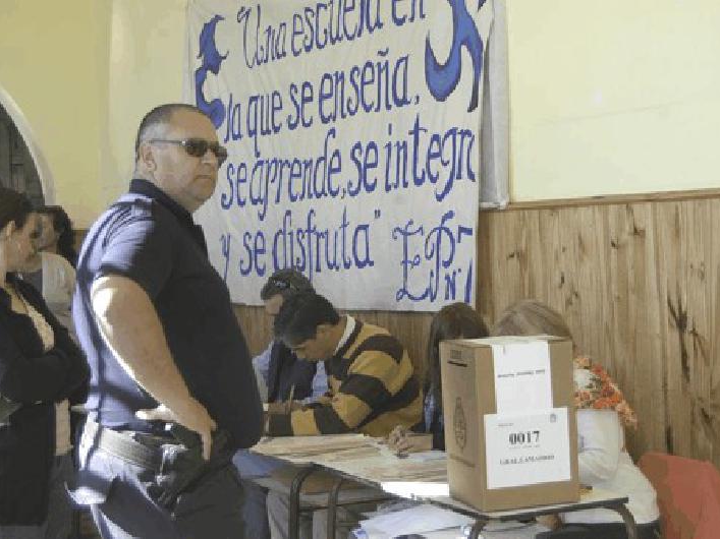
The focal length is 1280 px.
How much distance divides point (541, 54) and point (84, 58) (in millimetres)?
4277

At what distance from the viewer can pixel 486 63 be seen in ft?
16.3

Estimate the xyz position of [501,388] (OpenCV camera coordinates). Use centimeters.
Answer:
(36, 31, 328)

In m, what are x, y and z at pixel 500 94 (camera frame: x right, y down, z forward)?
(0.54, -0.67, 4.92)

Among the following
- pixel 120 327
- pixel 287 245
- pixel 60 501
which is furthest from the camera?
pixel 287 245

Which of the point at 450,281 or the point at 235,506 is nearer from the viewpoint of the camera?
the point at 235,506

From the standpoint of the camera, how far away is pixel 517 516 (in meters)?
3.27

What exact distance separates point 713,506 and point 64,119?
5.64 metres

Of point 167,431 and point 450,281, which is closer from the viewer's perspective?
point 167,431

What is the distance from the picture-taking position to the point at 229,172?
6883 mm

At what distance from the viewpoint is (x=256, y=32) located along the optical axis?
6686 mm

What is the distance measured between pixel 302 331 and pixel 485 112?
1.12 metres

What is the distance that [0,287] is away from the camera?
3928mm

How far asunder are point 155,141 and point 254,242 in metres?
3.36

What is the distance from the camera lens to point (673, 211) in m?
4.20

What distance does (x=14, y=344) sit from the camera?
3853 millimetres

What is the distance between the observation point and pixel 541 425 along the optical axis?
333 cm

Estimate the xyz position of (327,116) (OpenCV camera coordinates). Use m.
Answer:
(-0.15, -0.72, 6.02)

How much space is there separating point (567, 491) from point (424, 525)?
21.8 inches

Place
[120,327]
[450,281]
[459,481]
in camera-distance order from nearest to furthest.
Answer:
[120,327], [459,481], [450,281]

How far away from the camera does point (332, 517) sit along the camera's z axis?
4.21 meters

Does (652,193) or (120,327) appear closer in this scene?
(120,327)

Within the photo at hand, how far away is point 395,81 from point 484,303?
3.62 feet
